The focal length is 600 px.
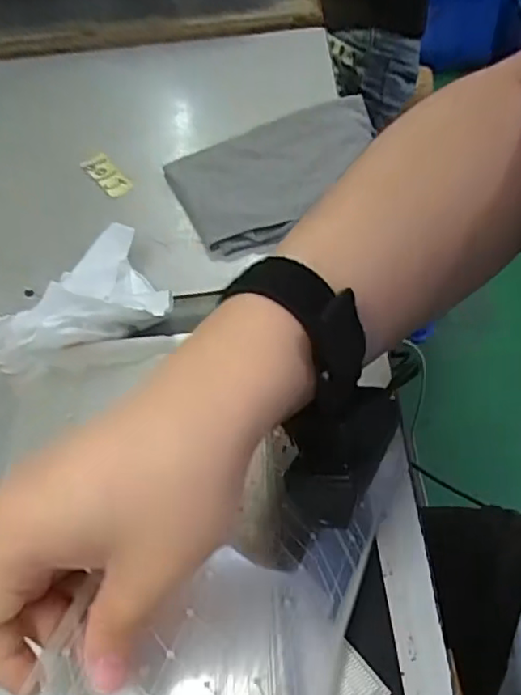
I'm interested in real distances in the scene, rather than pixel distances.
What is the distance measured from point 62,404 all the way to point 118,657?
0.587ft

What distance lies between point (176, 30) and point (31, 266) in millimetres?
381

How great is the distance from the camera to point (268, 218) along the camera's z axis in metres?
0.474

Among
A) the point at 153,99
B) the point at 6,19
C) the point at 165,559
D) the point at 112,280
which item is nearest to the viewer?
the point at 165,559

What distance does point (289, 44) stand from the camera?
0.681m

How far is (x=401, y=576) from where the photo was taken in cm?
28.1

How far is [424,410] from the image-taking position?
0.768 m

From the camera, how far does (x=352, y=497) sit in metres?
0.246

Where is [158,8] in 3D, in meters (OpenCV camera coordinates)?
(-0.099, -0.329, 0.735)

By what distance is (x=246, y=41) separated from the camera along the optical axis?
695 millimetres

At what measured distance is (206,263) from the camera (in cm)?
46.4

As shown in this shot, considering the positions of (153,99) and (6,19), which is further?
(6,19)

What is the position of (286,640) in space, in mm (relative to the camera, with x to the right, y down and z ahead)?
(11, 132, 243)

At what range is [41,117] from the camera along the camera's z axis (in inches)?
24.57

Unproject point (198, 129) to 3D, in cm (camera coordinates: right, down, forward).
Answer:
(-5.0, -17.5, 58.7)

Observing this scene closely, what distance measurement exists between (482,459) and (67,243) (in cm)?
56.8

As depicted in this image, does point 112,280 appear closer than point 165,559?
No

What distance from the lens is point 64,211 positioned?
0.529 metres

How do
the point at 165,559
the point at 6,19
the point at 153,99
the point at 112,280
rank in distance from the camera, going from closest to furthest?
the point at 165,559 → the point at 112,280 → the point at 153,99 → the point at 6,19

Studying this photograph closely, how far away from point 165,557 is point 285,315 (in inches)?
3.68

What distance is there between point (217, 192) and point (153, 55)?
24.6cm

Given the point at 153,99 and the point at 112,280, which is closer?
the point at 112,280

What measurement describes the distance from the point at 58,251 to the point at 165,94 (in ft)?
0.707
